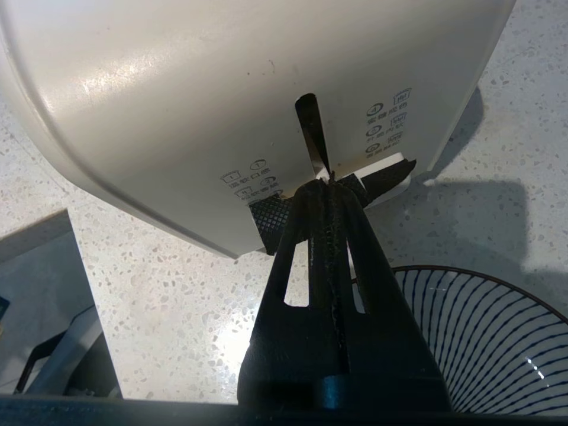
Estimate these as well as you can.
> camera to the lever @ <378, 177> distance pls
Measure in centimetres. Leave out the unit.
13.9
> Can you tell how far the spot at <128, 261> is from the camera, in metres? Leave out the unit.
0.243
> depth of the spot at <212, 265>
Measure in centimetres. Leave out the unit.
23.5
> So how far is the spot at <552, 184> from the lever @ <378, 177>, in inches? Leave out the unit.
5.5
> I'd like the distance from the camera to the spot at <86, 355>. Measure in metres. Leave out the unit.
0.943
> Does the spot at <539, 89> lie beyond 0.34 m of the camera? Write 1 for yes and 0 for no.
0
